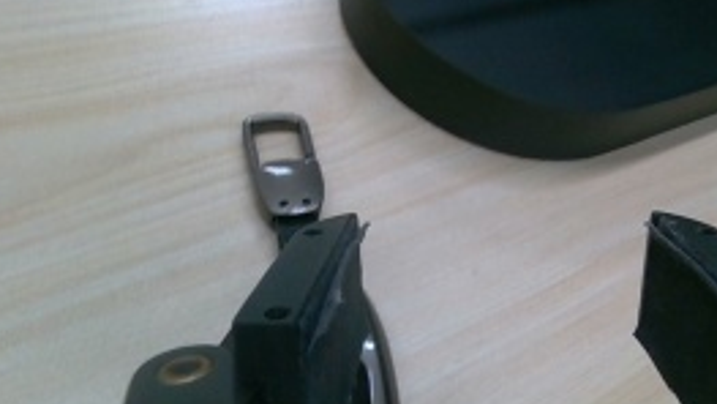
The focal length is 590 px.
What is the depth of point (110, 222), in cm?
16.6
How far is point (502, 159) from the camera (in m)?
0.221
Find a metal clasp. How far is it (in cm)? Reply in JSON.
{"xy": [287, 178], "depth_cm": 17.9}
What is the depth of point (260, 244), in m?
0.176
